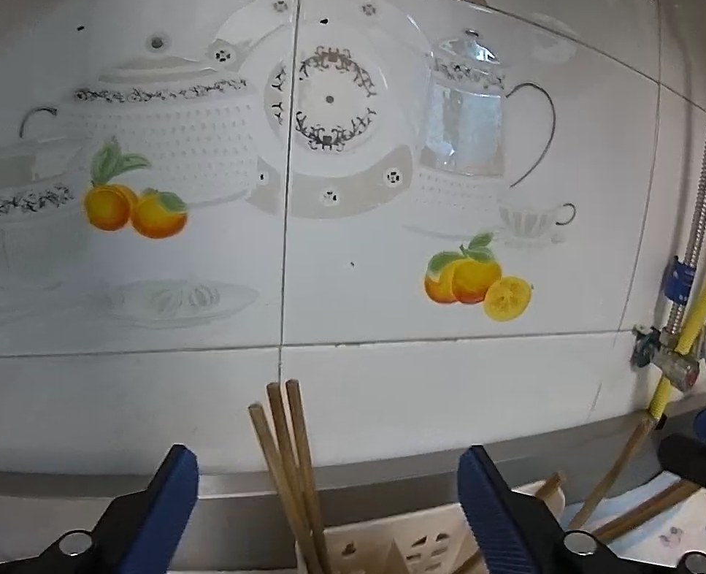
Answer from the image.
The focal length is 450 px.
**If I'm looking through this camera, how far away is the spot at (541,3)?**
0.271 m

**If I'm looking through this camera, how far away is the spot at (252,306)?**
0.288 m

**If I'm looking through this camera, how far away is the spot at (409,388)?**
0.344 m

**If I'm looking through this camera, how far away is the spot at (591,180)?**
0.331 m

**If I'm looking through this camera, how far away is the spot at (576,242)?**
0.346 m

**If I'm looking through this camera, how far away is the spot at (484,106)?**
0.287 m

